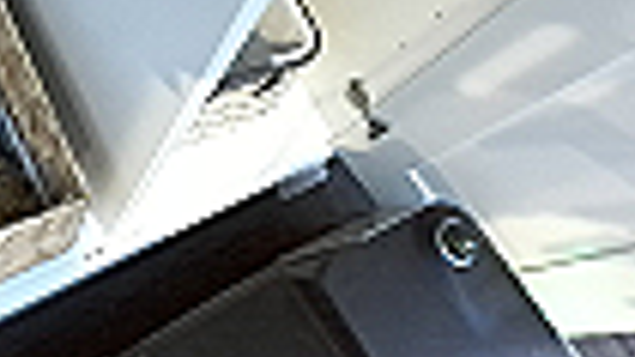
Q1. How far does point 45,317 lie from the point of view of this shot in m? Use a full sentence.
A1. Looking through the camera, point 45,317 is about 0.668 m away.

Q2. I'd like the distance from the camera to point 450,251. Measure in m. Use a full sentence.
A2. In camera coordinates, point 450,251 has a depth of 0.654 m.

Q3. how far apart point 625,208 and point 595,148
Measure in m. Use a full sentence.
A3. Between point 625,208 and point 595,148, the distance is 0.077 m.

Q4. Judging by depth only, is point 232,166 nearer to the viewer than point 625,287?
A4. no

